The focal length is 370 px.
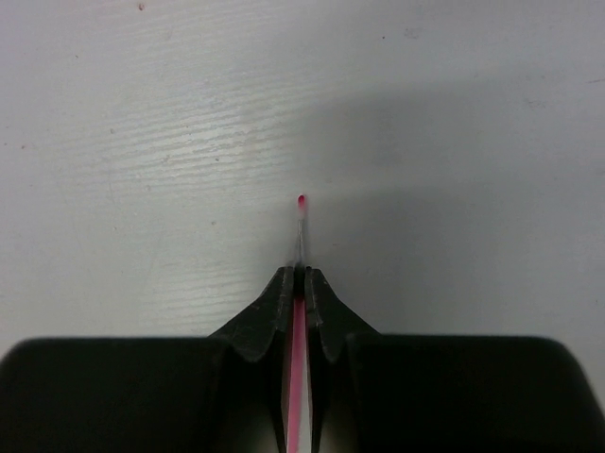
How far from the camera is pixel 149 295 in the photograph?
0.503 ft

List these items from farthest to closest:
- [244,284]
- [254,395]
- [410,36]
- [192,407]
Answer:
1. [244,284]
2. [410,36]
3. [254,395]
4. [192,407]

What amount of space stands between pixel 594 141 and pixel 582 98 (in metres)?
0.02

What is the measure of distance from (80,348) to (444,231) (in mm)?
135

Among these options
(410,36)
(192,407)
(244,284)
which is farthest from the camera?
(244,284)

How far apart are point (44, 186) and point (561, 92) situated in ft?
0.65

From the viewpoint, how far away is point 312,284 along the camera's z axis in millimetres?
123

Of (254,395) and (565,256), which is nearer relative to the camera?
(254,395)

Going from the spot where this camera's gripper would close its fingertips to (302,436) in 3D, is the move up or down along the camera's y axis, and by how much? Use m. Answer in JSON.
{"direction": "down", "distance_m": 0.073}

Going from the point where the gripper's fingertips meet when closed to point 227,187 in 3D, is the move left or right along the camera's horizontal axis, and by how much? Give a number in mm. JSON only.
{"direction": "left", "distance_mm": 28}

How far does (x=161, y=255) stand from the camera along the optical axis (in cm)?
15.0

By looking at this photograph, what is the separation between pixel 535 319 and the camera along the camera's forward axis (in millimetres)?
151

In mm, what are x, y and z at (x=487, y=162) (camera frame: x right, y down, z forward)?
(71, -23, 139)

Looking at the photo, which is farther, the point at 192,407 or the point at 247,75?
the point at 247,75

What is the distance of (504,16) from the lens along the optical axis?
12.9 centimetres

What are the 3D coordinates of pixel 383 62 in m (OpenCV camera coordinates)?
(0.030, -0.058, 0.133)

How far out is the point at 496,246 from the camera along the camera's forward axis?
146 mm

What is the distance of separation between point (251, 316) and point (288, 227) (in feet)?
0.19

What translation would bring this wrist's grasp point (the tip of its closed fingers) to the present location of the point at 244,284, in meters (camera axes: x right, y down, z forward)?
(-0.022, 0.003, 0.002)

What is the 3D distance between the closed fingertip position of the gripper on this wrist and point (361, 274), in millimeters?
25

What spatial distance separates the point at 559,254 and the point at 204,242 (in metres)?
0.14

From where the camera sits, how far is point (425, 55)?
13.2cm

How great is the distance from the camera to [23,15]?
0.435 ft

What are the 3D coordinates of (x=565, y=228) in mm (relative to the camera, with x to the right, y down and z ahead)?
(104, 2, 143)

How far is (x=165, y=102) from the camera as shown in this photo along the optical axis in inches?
5.41

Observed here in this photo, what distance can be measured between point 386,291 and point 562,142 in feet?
0.28
